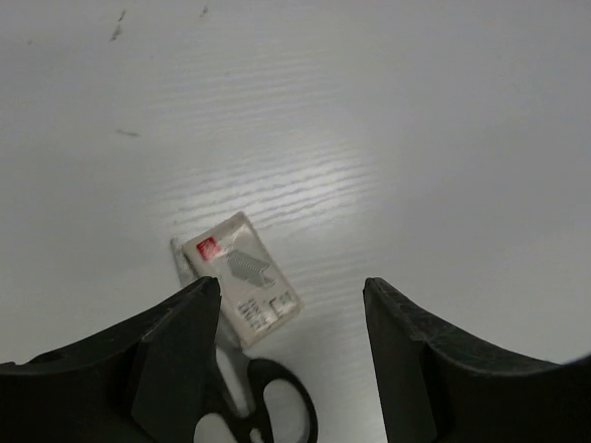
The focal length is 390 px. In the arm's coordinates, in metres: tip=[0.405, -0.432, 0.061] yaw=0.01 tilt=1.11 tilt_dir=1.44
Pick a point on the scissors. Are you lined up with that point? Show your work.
Scissors: at (254, 372)
Spot straight below the gripper: (277, 289)
Error right in the image ≈ -0.007 m
Error up in the image ≈ -0.036 m
Image right, in the arm's axes = (cos(yaw), sin(yaw)) = (cos(0.01), sin(0.01)) = (1.000, 0.010)
Image up, in the arm's axes = (-sin(yaw), cos(yaw)) = (-0.010, 1.000)
Move = error right · image right + error up · image up = -0.007 · (1.000, 0.010) + (-0.036) · (-0.010, 1.000) = (-0.007, -0.036) m
Goal = tip + move = (0.405, -0.432) + (-0.007, -0.036) = (0.398, -0.468) m
Length of the move = √((-0.007)² + (-0.036)²) = 0.037 m
Lined up (within 0.02 m)? 0.037 ≥ 0.02, so no
